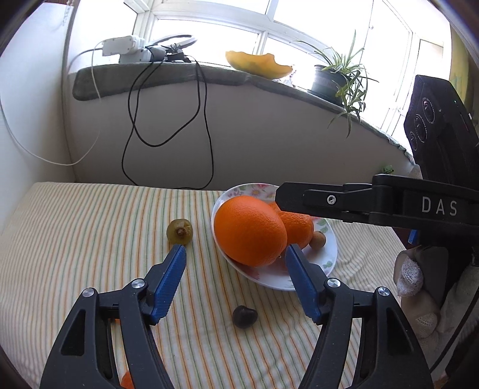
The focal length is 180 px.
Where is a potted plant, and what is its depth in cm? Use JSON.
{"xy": [348, 85], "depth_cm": 33.3}
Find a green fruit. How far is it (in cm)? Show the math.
Location: (180, 230)
Opposite edges: (166, 232), (193, 232)
Size in pixels = 193 − 166 = 27 px
Actual size ≈ 3.1 cm
Distance from the camera = focal length × actual size / size in pixels = 180 × 3.1 / 27 = 20.7 cm
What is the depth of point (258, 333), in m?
0.151
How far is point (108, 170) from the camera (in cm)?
40.8
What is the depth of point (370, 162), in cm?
61.5
